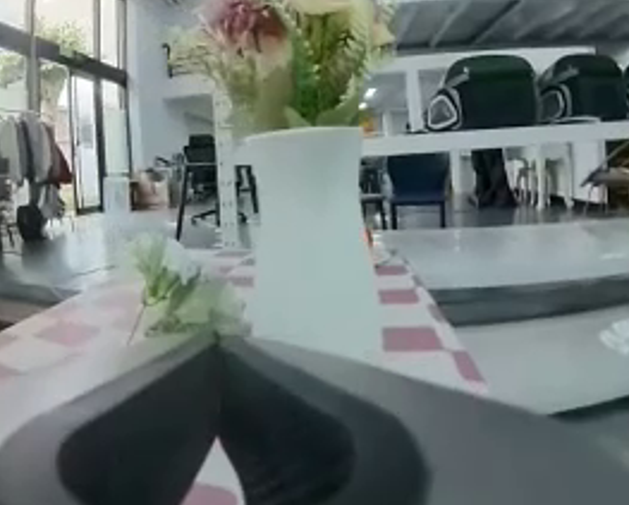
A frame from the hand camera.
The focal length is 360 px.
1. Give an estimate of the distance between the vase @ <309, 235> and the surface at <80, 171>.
5.61m
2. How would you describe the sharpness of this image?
The image is rather soft and blurry, with little fine detail.
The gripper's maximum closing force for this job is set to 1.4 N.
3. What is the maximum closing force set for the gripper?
The maximum closing force is set to 1.4 N.
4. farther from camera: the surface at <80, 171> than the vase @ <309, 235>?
yep
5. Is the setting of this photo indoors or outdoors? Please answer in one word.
Indoors
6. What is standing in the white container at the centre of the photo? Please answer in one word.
Flowers
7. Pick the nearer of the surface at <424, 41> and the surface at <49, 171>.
The surface at <424, 41>, I think.
